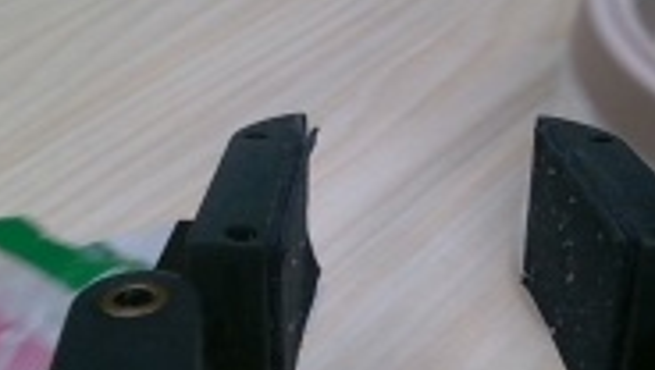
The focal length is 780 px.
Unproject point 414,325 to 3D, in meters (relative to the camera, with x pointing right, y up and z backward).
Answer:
(0.024, -0.039, -0.213)

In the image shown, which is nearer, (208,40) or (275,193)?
(275,193)

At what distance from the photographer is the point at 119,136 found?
0.850ft

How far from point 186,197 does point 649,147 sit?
0.471 feet

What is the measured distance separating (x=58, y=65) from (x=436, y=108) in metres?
0.136

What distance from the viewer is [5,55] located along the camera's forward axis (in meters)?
0.286

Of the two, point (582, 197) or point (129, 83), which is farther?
point (129, 83)

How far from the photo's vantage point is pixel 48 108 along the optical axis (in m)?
0.268

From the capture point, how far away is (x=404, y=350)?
0.682 ft

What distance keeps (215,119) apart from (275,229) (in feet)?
0.624

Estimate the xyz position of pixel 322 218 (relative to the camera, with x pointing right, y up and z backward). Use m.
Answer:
(-0.001, -0.010, -0.236)

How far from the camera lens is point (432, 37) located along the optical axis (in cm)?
29.0

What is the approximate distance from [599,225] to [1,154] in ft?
0.718

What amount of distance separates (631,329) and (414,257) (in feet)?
0.489

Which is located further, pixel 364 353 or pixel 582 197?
pixel 364 353

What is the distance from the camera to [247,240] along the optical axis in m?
0.077

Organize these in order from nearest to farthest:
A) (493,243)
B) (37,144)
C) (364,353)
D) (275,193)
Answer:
(275,193), (364,353), (493,243), (37,144)

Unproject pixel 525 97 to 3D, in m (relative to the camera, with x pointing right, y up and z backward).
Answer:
(0.070, 0.031, -0.269)

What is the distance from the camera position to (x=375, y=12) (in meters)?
0.300

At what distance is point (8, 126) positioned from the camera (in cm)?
26.3

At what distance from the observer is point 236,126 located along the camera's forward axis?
261 mm

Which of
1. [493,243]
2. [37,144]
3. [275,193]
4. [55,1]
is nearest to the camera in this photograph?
[275,193]

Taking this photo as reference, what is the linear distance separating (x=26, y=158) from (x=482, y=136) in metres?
0.149
